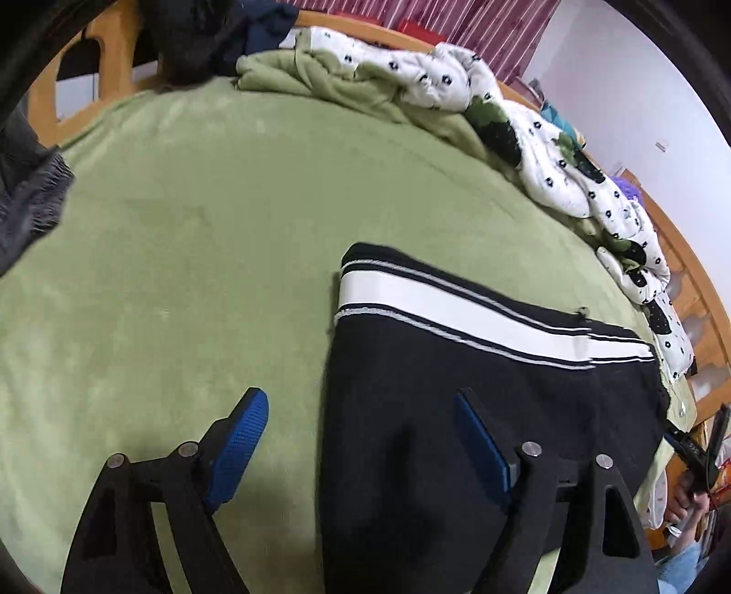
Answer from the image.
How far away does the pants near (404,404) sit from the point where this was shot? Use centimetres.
15.8 centimetres
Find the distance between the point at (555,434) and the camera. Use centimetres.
18.1 centimetres
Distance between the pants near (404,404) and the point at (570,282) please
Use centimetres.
46.3 centimetres
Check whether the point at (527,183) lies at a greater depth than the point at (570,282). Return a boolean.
True
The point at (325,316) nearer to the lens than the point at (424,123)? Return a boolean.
True
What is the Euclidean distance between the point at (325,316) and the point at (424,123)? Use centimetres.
62.6 centimetres
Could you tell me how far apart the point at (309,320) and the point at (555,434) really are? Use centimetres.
22.3 centimetres
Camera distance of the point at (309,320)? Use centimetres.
19.6 centimetres
